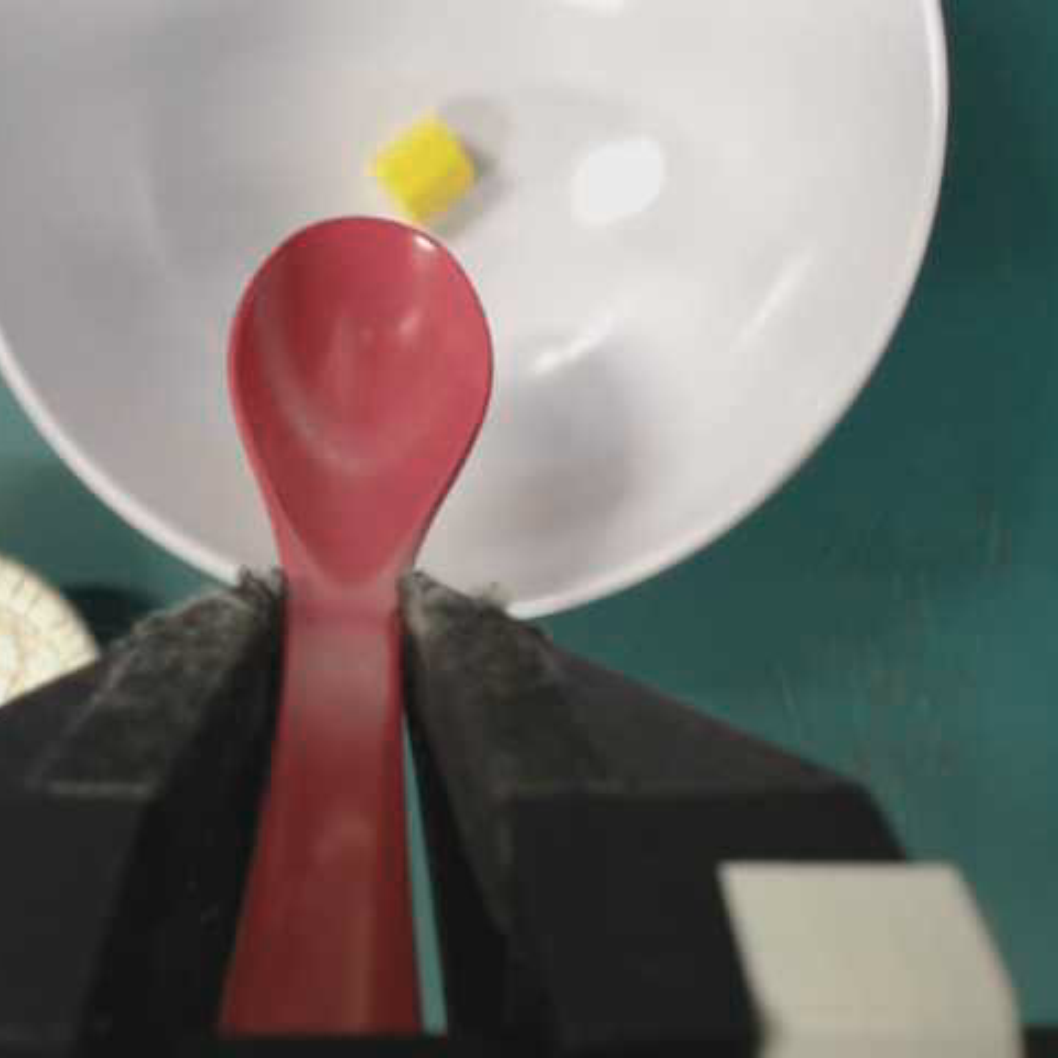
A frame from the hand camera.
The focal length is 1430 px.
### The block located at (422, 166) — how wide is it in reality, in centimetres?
1.6 cm.

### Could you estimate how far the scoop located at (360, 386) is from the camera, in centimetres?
18.4 cm.

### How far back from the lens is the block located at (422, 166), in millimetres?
253 mm.

